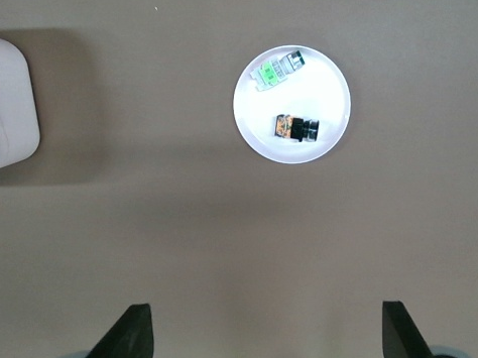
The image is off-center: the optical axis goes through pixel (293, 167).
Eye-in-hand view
Q: What are the camera-frame x, y, z coordinates of the switch, in inches? The axes are x forward, y left, z up.
A: (24.2, -0.3, 2.4)
